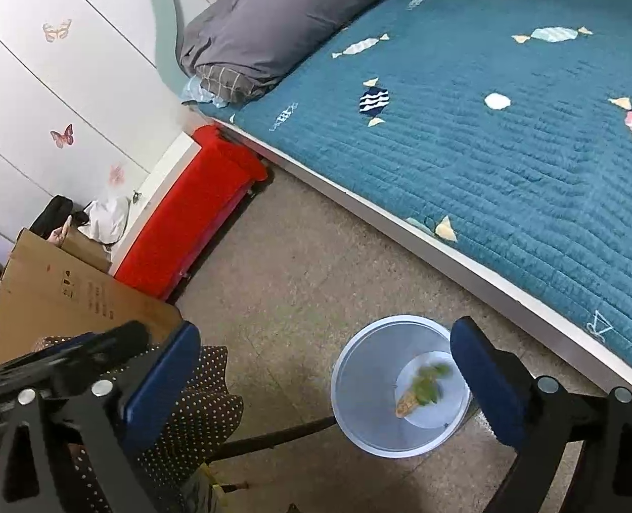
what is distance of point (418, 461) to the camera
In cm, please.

59.3 cm.

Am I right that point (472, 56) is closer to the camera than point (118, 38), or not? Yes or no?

Yes.

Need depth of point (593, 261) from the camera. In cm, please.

22.5 cm.

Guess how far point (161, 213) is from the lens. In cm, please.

114.7 cm.

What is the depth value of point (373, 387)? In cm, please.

63.1 cm.

